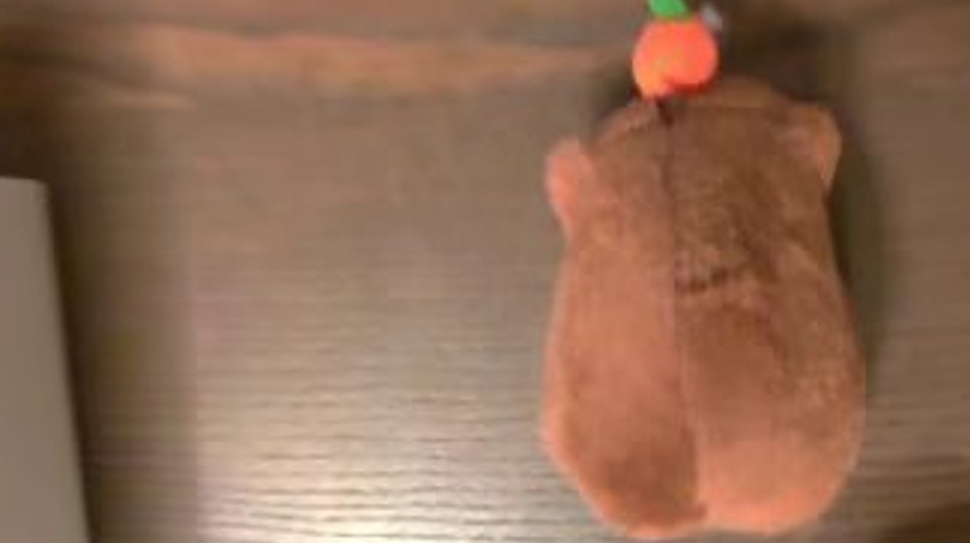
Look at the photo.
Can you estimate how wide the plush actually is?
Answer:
A gripper closing on the plush needs an opening of about 7.1 cm.
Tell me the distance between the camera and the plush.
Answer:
The plush has a depth from the camera of 21.8 cm.
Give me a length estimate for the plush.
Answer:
The maximum extent of the plush is roughly 10.6 cm.
